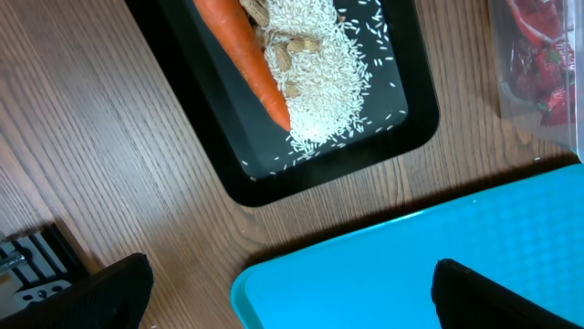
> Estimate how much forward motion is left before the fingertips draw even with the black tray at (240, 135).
Approx. 0.191 metres.
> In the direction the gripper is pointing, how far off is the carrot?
Still 0.172 metres.
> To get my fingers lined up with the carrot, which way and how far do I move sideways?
From here, 0.052 metres left.
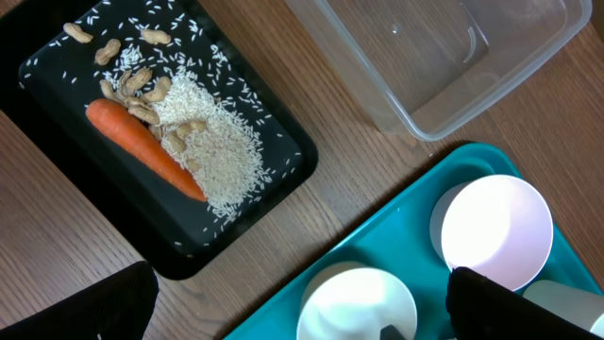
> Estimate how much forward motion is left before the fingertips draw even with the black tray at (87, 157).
Approx. 0.203 metres.
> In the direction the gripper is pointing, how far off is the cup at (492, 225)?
Still 0.203 metres.
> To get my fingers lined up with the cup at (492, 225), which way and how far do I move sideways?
From here, 0.207 metres right.
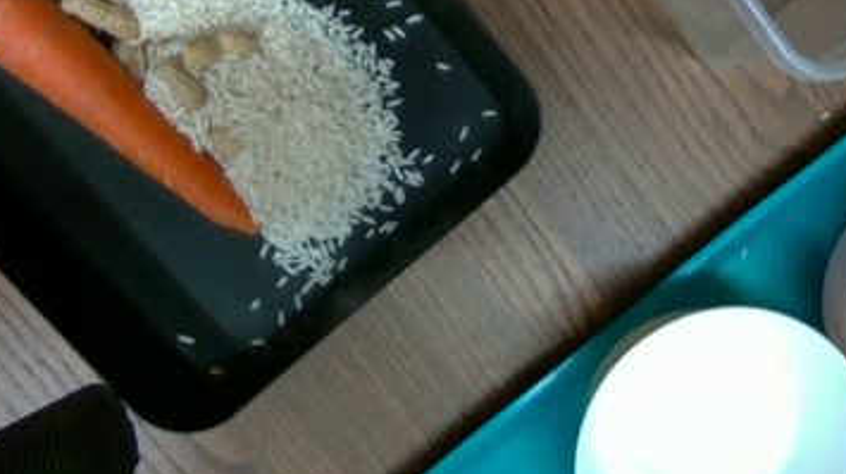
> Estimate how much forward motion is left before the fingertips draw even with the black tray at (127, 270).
Approx. 0.187 metres.
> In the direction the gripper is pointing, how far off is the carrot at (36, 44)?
Still 0.197 metres.
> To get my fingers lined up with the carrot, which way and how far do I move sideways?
From here, 0.169 metres left.
